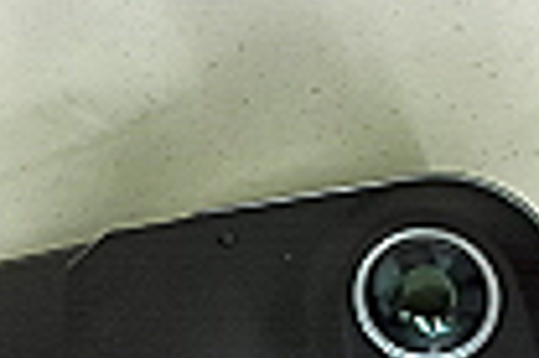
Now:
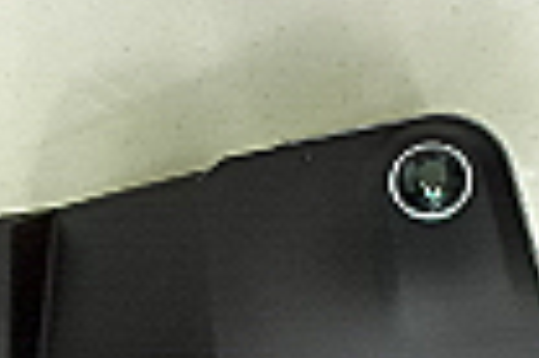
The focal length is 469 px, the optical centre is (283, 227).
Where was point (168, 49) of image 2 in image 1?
[110, 72]
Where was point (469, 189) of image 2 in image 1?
[493, 315]
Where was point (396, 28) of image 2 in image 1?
[384, 49]
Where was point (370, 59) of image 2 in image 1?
[352, 87]
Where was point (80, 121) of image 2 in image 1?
[3, 157]
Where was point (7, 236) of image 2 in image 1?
out of view
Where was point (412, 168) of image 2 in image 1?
[392, 271]
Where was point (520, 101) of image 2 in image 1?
out of view
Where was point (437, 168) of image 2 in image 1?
[437, 273]
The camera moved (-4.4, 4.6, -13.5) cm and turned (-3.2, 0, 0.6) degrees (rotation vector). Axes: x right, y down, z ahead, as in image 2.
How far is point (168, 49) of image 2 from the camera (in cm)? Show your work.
In image 1: (110, 72)
Lens distortion: small
Without the rotation = (110, 72) rotated by (3.2, 0, -0.6) degrees = (105, 44)
Shift in x = 105 − 168 = -63 px
Pixels from centre = 105 − 283 = -178 px
Depth = (focal length × move right − pixels from centre × move ahead) / shift = (469 × (-4.4) − (-178) × (-13.5)) / (-63) = (-2063.6 − 2403) / (-63) = -4466.6 / (-63) = 70.9 cm
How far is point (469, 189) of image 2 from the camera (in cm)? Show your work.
In image 1: (493, 315)
Lens distortion: small
Without the rotation = (493, 315) rotated by (3.2, 0, -0.6) degrees = (492, 286)
Shift in y = 286 − 189 = 97 px
Pixels from centre = 286 − 227 = 59 px
Depth = (focal length × move down − pixels from centre × move ahead) / shift = (469 × 4.6 − 59 × (-13.5)) / 97 = (2157.4 − (-796.5)) / 97 = 2953.9 / 97 = 30.5 cm
